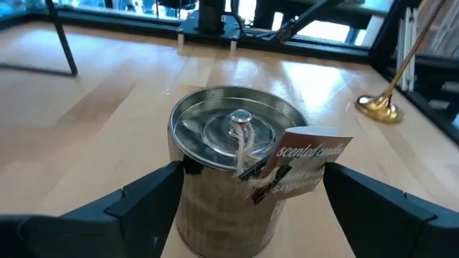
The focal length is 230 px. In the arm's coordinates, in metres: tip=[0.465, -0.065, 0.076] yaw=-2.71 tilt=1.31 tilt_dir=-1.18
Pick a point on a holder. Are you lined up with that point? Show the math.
Holder: pixel (233, 178)
Going straight down, the gripper lands at: (253, 171)
Offset right in the picture ≈ -0.010 m
Offset up in the picture ≈ -0.011 m
Picture right, in the arm's axes = (cos(yaw), sin(yaw)) = (cos(-2.71), sin(-2.71)) = (-0.908, -0.418)
Picture up, in the arm's axes = (-sin(yaw), cos(yaw)) = (0.418, -0.908)
Move = offset right * picture right + offset up * picture up = -0.010 * (-0.908, -0.418) + (-0.011) * (0.418, -0.908) = (0.004, 0.014) m
New position = tip + move = (0.465, -0.065) + (0.004, 0.014) = (0.469, -0.051) m
Length of the move = sqrt(0.004^2 + 0.014^2) = 0.015 m
Lined up (within 0.02 m)? 0.015 < 0.02, so yes
